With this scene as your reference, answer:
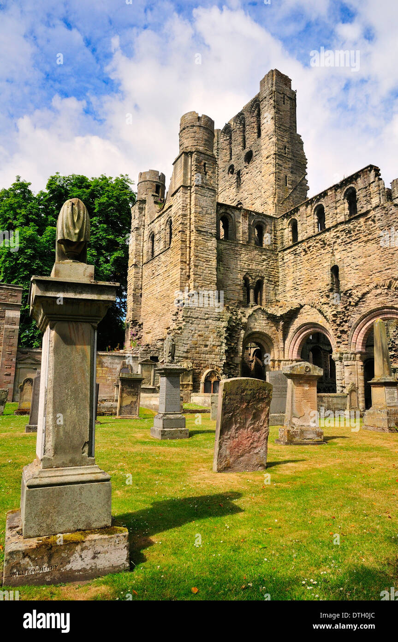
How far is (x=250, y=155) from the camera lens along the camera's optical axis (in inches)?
1231

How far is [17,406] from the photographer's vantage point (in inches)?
655

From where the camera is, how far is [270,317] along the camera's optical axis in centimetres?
2433

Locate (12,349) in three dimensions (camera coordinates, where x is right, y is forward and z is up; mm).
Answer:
(-9407, 19641, -1428)

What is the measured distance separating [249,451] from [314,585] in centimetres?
372

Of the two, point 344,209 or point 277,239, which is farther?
point 277,239

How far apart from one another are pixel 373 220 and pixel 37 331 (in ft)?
68.5

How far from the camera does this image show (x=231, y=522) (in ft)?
13.5

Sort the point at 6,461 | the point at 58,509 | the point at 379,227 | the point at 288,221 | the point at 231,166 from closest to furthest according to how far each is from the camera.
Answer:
the point at 58,509 → the point at 6,461 → the point at 379,227 → the point at 288,221 → the point at 231,166

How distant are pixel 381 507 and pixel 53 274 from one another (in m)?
4.54

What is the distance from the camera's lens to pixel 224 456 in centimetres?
644

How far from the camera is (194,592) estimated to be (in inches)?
108

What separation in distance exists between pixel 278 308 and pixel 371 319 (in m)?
6.68

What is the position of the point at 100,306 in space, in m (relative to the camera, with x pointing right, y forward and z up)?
(-0.85, 3.37, 0.12)

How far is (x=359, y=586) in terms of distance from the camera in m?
2.91

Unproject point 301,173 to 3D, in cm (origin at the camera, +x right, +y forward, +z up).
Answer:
(766, 2905, 1094)

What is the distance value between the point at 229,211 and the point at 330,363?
12.7 m

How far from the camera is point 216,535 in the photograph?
12.3 feet

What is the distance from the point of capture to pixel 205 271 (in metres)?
22.1

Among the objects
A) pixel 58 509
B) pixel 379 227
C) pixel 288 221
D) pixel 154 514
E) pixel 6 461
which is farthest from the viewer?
pixel 288 221

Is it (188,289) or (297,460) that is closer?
(297,460)

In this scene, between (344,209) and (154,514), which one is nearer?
(154,514)
